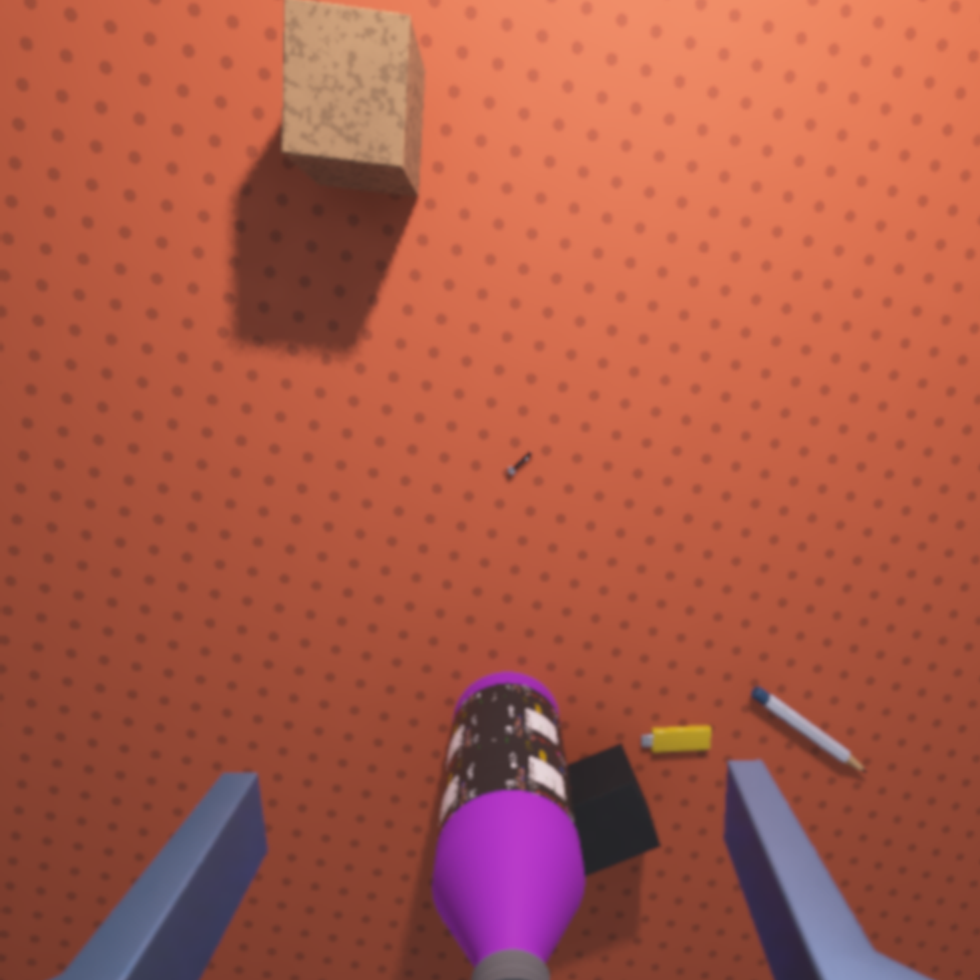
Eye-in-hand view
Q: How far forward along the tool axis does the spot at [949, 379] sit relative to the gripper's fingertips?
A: 334 millimeters ahead.
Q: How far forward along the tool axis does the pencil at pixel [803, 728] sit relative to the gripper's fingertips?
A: 318 millimeters ahead.
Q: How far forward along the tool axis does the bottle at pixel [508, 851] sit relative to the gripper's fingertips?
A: 154 millimeters ahead.
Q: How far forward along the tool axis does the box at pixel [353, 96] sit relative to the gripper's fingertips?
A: 248 millimeters ahead.
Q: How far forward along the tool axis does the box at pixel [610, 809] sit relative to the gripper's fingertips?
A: 273 millimeters ahead.
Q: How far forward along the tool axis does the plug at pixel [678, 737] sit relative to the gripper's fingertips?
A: 317 millimeters ahead.
